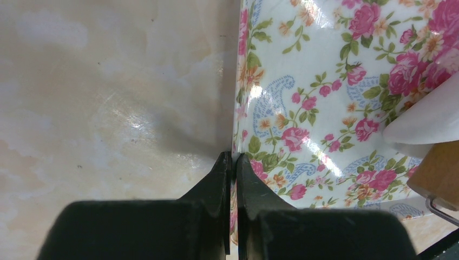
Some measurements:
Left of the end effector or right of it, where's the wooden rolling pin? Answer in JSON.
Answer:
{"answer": "right"}
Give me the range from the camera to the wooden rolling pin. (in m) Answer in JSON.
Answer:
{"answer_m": 0.153}
